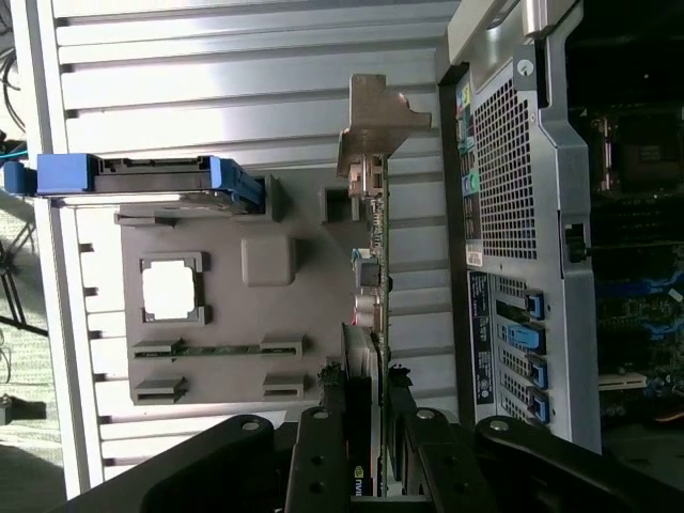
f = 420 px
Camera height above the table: 37.2cm.
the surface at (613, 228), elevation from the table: 0.0cm.
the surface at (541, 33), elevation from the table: 14.5cm.
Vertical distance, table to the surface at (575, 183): 15.5cm.
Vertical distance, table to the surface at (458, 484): 29.7cm.
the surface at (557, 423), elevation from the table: 14.1cm.
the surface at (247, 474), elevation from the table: 28.0cm.
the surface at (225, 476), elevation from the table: 28.5cm.
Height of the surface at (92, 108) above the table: 0.0cm.
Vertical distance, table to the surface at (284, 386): 2.2cm.
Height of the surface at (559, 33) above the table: 14.1cm.
